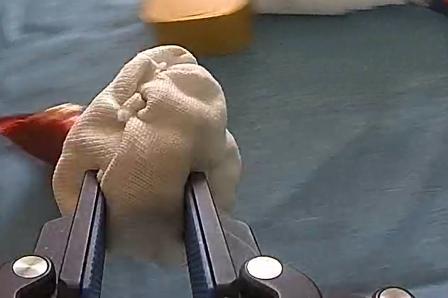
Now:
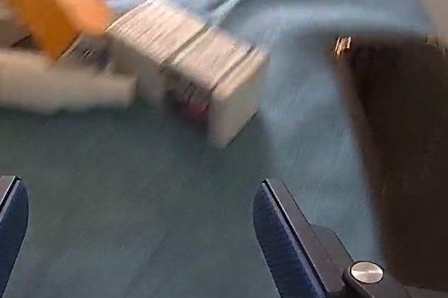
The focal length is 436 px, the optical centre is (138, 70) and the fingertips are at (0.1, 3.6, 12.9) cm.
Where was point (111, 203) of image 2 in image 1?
[412, 74]
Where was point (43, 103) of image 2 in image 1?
[336, 5]
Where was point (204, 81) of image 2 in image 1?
out of view
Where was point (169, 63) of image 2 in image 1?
out of view
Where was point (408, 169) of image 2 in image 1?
out of view
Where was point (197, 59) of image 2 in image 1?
out of view
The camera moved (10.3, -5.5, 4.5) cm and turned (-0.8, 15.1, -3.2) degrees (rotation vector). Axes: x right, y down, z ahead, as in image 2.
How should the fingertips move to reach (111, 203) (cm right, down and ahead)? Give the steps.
Same point in image 1: (412, 74)
Lens distortion: too large to triangulate
Depth by eye ≈ 19.1 cm
Right of the camera ≈ -1.2 cm
Down from the camera ≈ 6.1 cm
From the fingertips = (right, down, depth) - fingertips = (-1.2, 6.1, 19.1) - (0.1, 3.6, 12.9) = (-1.3, 2.5, 6.2) cm
Between the fingers? no
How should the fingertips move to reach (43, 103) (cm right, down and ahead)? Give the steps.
Same point in image 1: (336, 5)
Lens distortion: too large to triangulate
Depth by eye ≈ 22.0 cm
Right of the camera = (x - centre x) × depth / focal length = (43 - 138) × 22.0 / 436 = -4.8 cm
Down from the camera = (y - centre y) × depth / focal length = (103 - 70) × 22.0 / 436 = 1.7 cm
From the fingertips = (right, down, depth) - fingertips = (-4.8, 1.7, 22.0) - (0.1, 3.6, 12.9) = (-4.9, -1.9, 9.1) cm
Between the fingers? no
